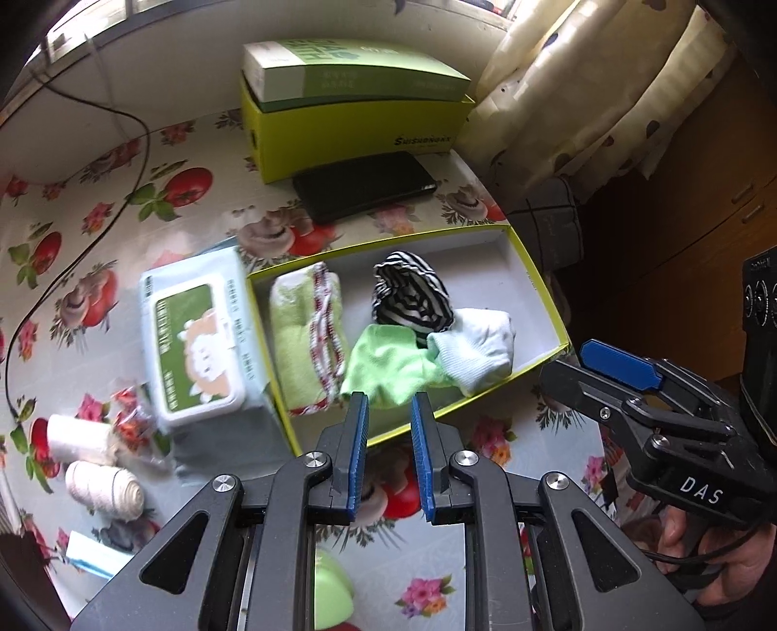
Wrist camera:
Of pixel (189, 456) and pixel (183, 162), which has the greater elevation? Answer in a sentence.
It's pixel (189, 456).
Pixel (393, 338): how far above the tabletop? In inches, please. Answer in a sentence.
Its height is 0.8 inches.
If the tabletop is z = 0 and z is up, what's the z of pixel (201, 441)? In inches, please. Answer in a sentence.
Its height is 1.9 inches.
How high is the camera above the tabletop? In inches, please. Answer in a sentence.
The camera is at 9.7 inches.
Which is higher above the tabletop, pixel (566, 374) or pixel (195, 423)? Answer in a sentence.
Pixel (566, 374) is higher.
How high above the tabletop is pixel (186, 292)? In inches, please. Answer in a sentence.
It's 2.5 inches up.
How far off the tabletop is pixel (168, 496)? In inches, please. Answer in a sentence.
It's 0.0 inches up.
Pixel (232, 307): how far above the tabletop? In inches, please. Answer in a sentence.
It's 2.5 inches up.
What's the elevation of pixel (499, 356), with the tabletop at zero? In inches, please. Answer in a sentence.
Its height is 2.0 inches.
